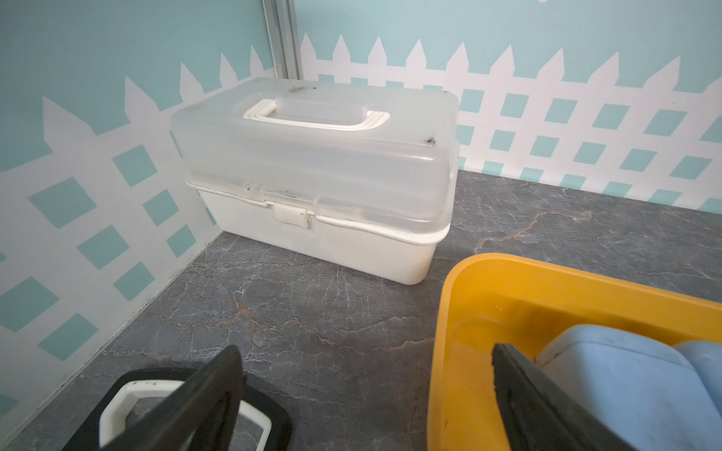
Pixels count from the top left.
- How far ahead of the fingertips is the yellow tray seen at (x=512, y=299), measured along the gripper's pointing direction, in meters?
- about 0.090 m
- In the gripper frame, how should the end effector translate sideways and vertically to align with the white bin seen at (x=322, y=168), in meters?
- left: 0.031 m and up: 0.035 m
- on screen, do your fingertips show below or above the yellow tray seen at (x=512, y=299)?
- below
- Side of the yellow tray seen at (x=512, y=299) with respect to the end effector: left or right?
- right
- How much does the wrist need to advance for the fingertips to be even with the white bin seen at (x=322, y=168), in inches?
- about 4.7 in
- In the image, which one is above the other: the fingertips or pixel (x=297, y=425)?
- the fingertips
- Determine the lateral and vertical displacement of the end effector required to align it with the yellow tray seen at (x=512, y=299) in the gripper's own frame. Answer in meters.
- right: 0.119 m and down: 0.057 m
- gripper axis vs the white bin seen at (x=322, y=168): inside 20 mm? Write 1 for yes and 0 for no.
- 0
